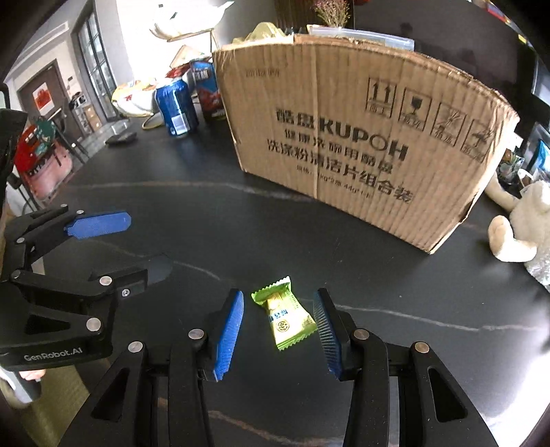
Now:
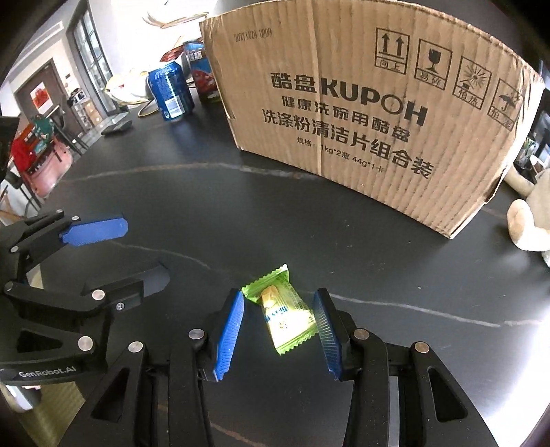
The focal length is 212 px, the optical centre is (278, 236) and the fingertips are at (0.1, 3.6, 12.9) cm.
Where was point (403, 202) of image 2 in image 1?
[387, 222]
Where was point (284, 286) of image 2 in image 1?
[286, 294]
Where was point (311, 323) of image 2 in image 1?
[309, 324]
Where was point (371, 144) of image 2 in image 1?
[360, 175]
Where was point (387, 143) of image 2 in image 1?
[373, 174]
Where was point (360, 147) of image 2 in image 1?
[350, 176]
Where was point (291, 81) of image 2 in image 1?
[293, 117]
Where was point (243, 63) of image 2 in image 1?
[251, 97]
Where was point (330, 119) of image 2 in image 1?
[326, 152]
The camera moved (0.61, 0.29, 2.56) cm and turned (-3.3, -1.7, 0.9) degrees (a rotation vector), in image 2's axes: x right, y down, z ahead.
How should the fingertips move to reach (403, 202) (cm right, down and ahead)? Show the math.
Same point in image 1: (387, 222)
Lens distortion: too large to triangulate
Depth by eye: about 13.9 cm
Right of the camera: about 9.4 cm
Down from the camera: about -2.6 cm
Offset = (right, down, depth) - fingertips = (9.4, -2.6, 13.9) - (0.1, 3.6, 12.9) = (9.3, -6.2, 1.0) cm
Would the fingertips close on that exact spot? no
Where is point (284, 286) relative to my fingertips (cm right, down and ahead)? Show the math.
Same point in image 1: (286, 294)
Lens distortion: small
With the camera's turn undone = (286, 294) rotated by (3.3, 1.7, -0.9) degrees = (293, 281)
Parallax in x = 293 - 284 = 9 px, too small to triangulate
Depth by eye: about 12.3 cm
Right of the camera = (x - centre x) * depth / focal length = (284 - 278) * 12.3 / 212 = 0.3 cm
Down from the camera = (y - centre y) * depth / focal length = (286 - 236) * 12.3 / 212 = 2.9 cm
Offset = (right, down, depth) - fingertips = (0.3, 2.9, 12.3) - (0.1, 3.6, 12.9) = (0.2, -0.7, -0.6) cm
Would the fingertips close on that exact spot? yes
